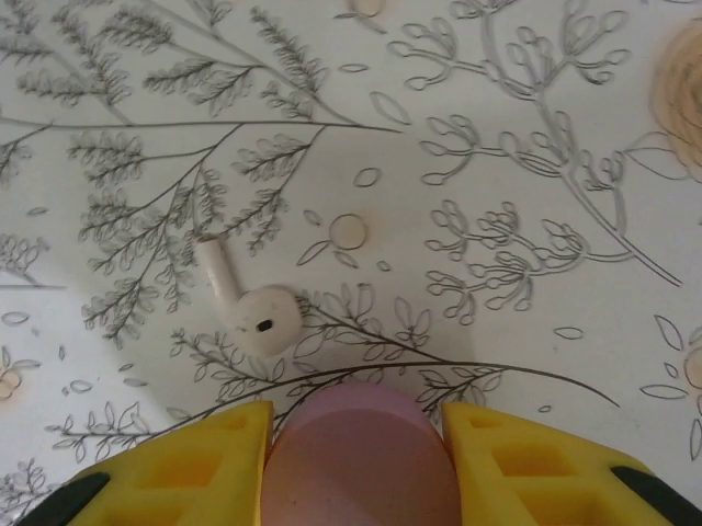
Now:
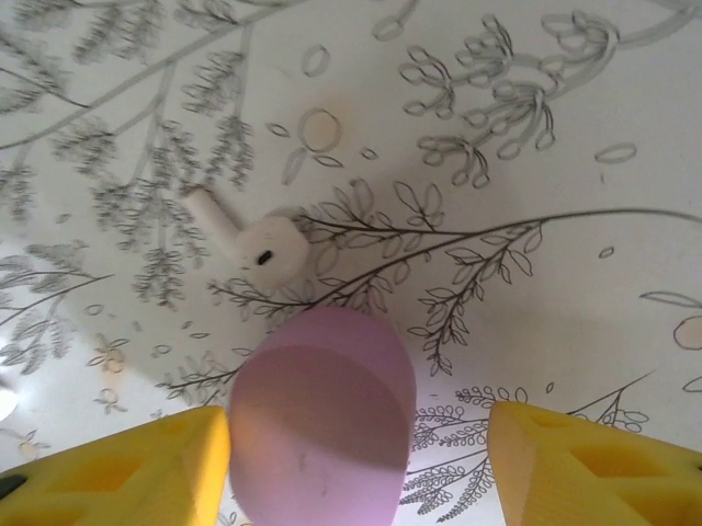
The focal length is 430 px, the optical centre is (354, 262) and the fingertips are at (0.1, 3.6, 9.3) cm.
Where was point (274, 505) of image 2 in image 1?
out of view
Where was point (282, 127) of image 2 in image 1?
[317, 217]
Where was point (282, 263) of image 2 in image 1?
[277, 336]
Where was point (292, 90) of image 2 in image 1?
[338, 191]
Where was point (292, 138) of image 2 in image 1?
[321, 229]
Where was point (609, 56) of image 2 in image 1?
[580, 261]
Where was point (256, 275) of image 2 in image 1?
[251, 339]
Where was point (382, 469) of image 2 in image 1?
out of view
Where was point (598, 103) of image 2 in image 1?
[565, 291]
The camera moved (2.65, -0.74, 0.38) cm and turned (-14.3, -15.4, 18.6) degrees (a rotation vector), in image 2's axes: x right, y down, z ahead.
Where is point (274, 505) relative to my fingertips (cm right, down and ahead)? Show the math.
In image 1: out of view, so can't triangulate
Depth ≈ 9.0 cm
Right of the camera = (x - centre x) × depth / focal length = (274 - 354) × 9.0 / 430 = -1.7 cm
Down from the camera = (y - centre y) × depth / focal length = (505 - 262) × 9.0 / 430 = 5.1 cm
Offset = (right, down, depth) - fingertips = (-1.7, 5.1, 9.0) - (0.1, 3.6, 9.3) = (-1.8, 1.5, -0.3) cm
If I closed now, would that point be between the fingertips? maybe
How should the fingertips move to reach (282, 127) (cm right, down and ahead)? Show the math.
In image 1: (317, 217)
Lens distortion: small
Without the rotation = (317, 217) rotated by (14.3, 15.4, -18.6) degrees = (402, 100)
Shift in x = 402 - 282 = 120 px
Pixels from centre = 402 - 354 = 48 px
Depth = (focal length × move right - pixels from centre × move ahead) / shift = (430 × 2.65 - 48 × 0.38) / 120 = (1139.5 - 18.24) / 120 = 1121.26 / 120 = 9.3 cm
Right of the camera = (x - centre x) × depth / focal length = (282 - 354) × 9.3 / 430 = -1.6 cm
Down from the camera = (y - centre y) × depth / focal length = (127 - 262) × 9.3 / 430 = -2.9 cm
Offset = (right, down, depth) - fingertips = (-1.6, -2.9, 9.3) - (0.1, 3.6, 9.3) = (-1.7, -6.5, 0.0) cm
If I closed now, would that point be between the fingertips? no
